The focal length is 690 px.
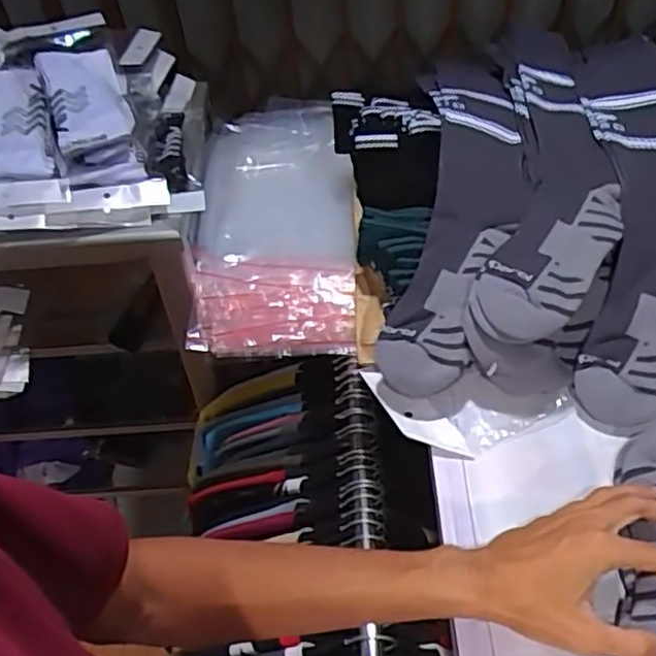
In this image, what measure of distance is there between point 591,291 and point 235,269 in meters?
0.446

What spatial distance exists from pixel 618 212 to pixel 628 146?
0.287 feet

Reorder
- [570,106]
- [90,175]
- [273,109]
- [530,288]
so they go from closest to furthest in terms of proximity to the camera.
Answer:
1. [530,288]
2. [570,106]
3. [90,175]
4. [273,109]

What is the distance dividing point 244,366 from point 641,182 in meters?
0.561

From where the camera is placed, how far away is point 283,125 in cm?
106.1

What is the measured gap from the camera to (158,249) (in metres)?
0.830

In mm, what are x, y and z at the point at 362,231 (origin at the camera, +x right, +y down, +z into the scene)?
(34, -96, 684)

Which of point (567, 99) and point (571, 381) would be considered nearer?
point (571, 381)

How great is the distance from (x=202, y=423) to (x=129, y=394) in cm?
55.0

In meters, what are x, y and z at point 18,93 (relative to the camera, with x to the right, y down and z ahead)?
(-0.379, -0.287, 0.836)

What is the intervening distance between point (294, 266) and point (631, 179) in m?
0.404

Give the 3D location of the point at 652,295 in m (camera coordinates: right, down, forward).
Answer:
(0.283, -0.028, 0.603)

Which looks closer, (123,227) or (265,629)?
(265,629)

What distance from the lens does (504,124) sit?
691mm

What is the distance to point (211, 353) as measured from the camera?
88.1 centimetres

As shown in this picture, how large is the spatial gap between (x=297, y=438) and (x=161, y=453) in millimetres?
677

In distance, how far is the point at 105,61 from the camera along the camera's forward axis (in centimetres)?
85.0

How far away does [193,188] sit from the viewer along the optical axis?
0.856m

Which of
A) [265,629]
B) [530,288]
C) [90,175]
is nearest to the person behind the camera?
[265,629]

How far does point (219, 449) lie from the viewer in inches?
37.58

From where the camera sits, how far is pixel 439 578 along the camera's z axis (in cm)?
47.7

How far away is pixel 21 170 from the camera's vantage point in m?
0.794

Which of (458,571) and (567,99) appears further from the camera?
(567,99)
